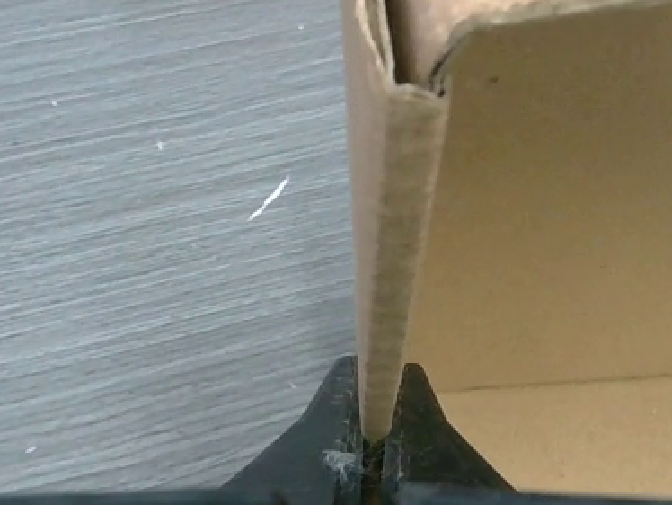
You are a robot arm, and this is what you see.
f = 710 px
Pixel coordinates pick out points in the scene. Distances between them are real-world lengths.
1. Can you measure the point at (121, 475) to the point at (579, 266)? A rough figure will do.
16 centimetres.
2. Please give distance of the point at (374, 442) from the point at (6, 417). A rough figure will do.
19 centimetres.
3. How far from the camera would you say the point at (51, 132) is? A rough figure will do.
31 centimetres.
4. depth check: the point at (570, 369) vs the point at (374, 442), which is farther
The point at (570, 369).
